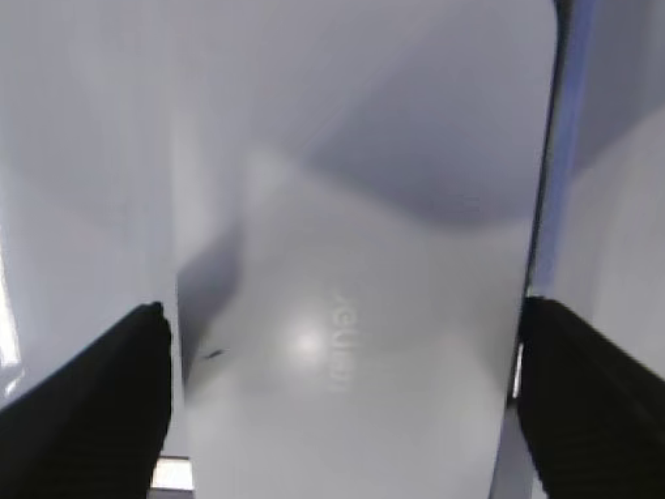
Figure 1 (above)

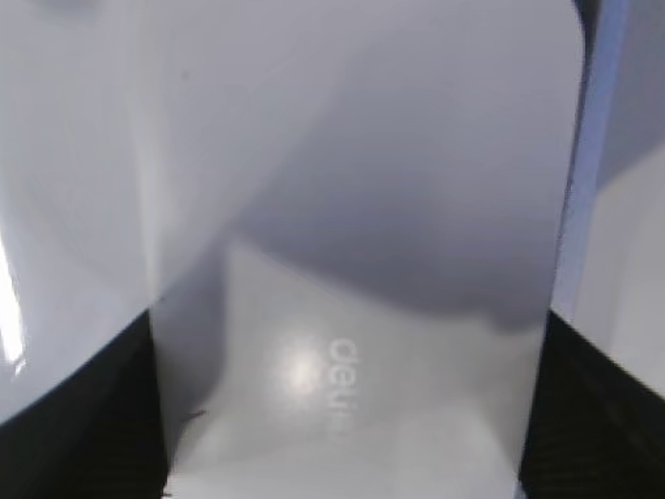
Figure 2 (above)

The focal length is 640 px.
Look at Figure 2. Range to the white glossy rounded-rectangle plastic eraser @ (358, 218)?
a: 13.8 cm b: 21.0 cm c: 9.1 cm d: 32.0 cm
c
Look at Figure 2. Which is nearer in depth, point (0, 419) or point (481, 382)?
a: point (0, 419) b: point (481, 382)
b
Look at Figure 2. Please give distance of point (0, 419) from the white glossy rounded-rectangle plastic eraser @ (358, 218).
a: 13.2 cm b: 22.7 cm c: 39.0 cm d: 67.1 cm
a
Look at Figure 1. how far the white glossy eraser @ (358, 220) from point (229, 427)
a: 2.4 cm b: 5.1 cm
b
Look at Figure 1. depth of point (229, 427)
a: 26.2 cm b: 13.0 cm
b
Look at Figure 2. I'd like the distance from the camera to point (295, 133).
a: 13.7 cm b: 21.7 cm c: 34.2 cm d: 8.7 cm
d
